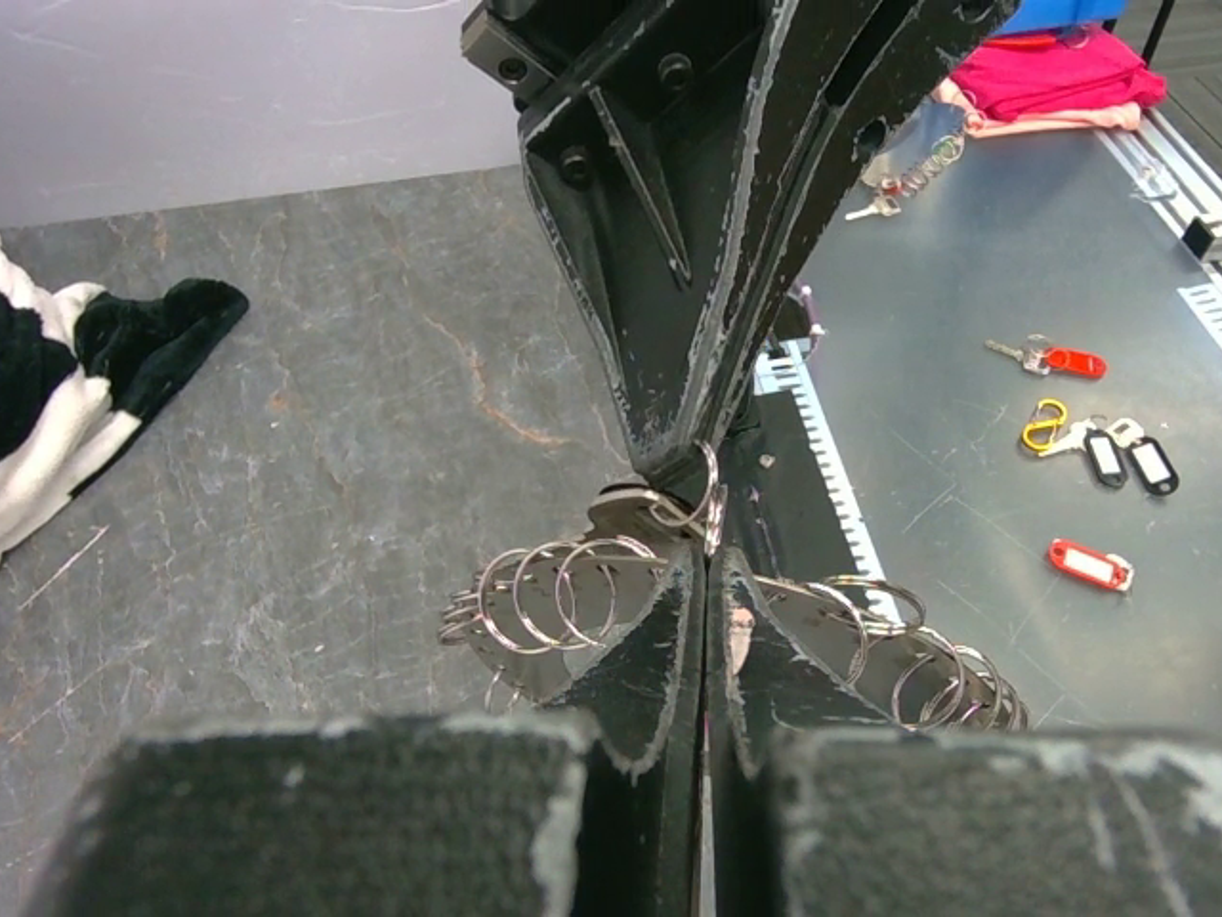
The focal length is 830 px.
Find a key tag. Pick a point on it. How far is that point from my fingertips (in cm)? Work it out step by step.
Where the fingertips would meet: pixel (706, 565), depth: about 14.9 cm
Key tag: pixel (1146, 453), depth: about 58.6 cm
Ahead = object depth - fingertip depth = 58.6 - 14.9 = 43.7 cm
Right of the fingertips: about 30.8 cm
Down from the fingertips: about -2.4 cm
Total distance = sqrt(ahead^2 + right^2 + down^2) = sqrt(43.7^2 + 30.8^2 + (-2.4)^2) = 53.5 cm
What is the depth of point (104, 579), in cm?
52.8
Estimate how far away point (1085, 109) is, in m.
0.83
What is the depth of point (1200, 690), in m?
0.49
